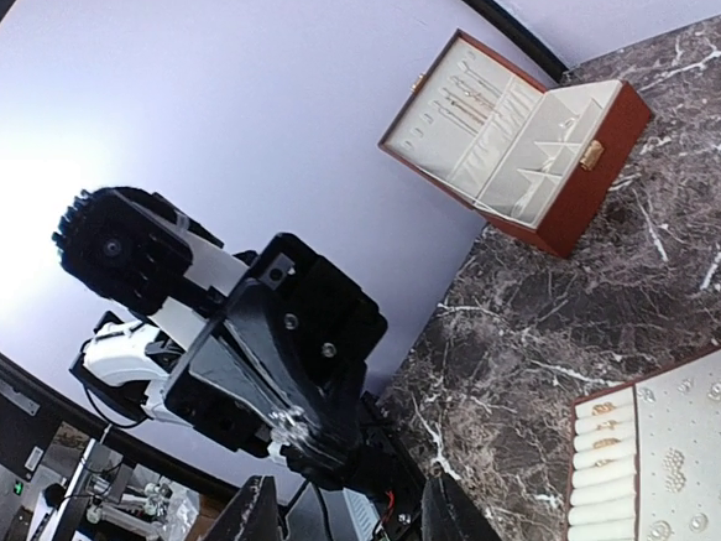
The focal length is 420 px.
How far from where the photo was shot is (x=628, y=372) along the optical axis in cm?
30.4

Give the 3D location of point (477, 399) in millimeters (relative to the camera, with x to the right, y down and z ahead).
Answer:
(136, 148, 462)

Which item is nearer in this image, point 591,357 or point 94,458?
point 591,357

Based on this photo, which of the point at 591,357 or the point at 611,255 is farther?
the point at 611,255

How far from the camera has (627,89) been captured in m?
0.410

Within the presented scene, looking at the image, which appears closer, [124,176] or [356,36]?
[124,176]

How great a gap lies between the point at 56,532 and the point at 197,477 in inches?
14.60

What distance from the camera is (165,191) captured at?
1.970ft

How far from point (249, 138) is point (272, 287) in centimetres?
49.7

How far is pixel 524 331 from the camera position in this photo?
45.7 cm

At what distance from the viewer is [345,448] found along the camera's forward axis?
0.385 feet

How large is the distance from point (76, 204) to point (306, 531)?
0.644 meters

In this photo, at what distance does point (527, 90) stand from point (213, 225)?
0.531 m

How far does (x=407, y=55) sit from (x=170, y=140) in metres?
0.421

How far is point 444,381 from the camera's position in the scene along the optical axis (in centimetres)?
54.0

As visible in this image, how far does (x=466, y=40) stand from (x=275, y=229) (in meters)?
0.426

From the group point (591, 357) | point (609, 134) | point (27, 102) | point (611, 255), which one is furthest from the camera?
point (27, 102)

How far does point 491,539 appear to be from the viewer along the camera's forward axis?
6.4cm

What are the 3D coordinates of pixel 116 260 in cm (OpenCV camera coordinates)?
(-9.4, -0.4, 14.5)

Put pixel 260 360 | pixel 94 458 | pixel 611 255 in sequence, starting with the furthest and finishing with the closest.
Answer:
pixel 94 458, pixel 611 255, pixel 260 360

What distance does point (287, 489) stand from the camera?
0.704 metres

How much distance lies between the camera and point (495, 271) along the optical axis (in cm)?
57.9

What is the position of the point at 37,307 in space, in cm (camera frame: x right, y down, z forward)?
(-53.2, 5.9, 55.7)
